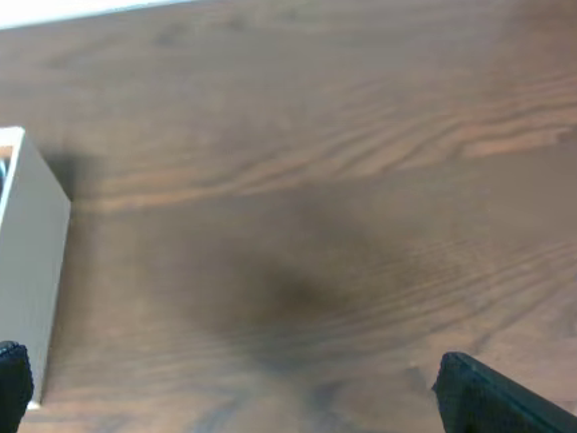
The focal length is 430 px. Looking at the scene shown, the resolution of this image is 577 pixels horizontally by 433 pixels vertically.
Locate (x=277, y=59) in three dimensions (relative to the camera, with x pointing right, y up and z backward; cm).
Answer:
(-1.5, 18.7, -52.0)

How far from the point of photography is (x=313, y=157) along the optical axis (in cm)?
43.9

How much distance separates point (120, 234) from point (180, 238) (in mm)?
56

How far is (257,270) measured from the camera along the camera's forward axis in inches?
14.42

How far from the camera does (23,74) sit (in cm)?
49.1

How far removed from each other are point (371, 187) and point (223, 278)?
0.165 m

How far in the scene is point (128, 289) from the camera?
348 millimetres

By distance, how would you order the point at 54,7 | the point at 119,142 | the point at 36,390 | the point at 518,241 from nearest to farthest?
1. the point at 36,390
2. the point at 518,241
3. the point at 119,142
4. the point at 54,7

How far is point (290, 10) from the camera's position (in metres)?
0.576

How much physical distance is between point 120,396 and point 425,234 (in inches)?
11.13

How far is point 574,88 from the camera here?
510 mm

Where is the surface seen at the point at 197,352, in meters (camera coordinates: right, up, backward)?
(-0.070, -0.104, -0.325)

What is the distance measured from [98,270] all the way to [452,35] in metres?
0.490

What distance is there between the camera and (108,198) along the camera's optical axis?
1.305 ft

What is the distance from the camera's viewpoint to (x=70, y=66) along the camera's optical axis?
50.1 centimetres

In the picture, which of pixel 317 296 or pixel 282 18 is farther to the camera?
pixel 282 18

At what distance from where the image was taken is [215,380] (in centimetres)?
31.5

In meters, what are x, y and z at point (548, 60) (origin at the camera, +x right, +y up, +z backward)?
(0.292, 0.176, -0.535)

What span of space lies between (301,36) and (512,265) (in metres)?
0.352

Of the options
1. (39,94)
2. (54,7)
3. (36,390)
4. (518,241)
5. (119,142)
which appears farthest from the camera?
(54,7)

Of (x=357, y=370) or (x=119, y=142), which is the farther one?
(x=119, y=142)

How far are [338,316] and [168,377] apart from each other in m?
0.139

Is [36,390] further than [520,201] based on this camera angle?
No
